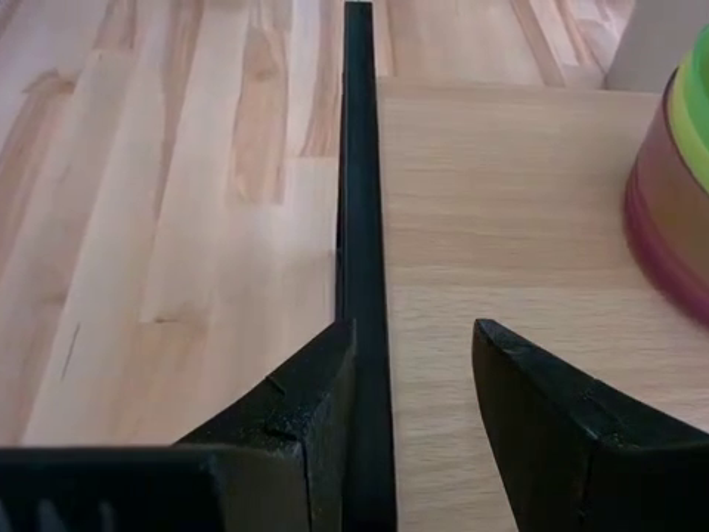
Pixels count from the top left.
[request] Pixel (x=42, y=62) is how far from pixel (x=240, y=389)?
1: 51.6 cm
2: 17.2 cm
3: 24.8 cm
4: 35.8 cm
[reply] 4
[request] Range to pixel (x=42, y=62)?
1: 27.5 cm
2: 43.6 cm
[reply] 2
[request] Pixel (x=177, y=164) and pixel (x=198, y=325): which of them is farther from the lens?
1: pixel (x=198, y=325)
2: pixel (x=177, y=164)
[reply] 2
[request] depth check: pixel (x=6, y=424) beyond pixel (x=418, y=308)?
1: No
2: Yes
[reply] 2
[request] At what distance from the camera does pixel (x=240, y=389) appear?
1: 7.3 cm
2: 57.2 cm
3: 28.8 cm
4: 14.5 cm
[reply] 3
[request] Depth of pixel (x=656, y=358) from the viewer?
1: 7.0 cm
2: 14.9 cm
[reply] 2
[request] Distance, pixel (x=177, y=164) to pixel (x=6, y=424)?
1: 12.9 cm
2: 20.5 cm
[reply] 2
